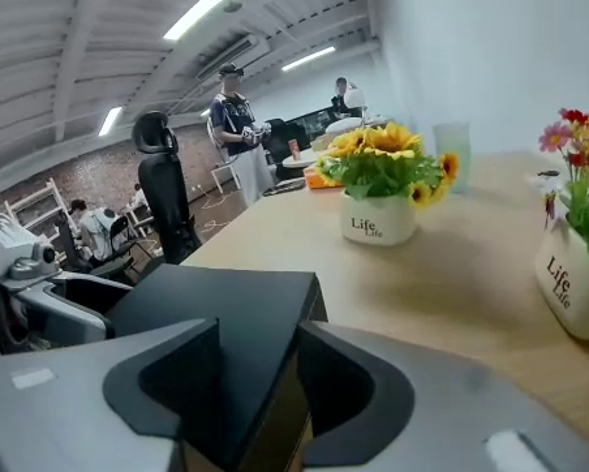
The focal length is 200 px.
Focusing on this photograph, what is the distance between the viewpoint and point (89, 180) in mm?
2825

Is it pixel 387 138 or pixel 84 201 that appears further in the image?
pixel 84 201

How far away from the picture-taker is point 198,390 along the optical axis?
70 mm

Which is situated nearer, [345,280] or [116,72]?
[345,280]

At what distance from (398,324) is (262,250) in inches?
10.73

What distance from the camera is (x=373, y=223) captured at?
0.919 feet

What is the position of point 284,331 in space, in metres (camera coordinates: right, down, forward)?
(-0.004, 0.054, 0.106)

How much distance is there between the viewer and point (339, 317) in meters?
0.214

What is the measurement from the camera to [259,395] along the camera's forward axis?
0.082 metres

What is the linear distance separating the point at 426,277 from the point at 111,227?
9.308 ft

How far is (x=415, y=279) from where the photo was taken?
22.6cm

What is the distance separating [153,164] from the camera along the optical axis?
59.2 cm

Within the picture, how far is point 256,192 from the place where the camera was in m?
1.988

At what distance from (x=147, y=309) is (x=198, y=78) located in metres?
4.934

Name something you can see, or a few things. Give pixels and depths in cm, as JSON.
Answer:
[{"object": "box", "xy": [224, 300], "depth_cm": 12.3}]

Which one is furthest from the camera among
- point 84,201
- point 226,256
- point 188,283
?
point 84,201

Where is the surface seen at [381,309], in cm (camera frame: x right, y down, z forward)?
(9.7, 8.1, 20.7)

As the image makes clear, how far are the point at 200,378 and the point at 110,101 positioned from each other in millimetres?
5051
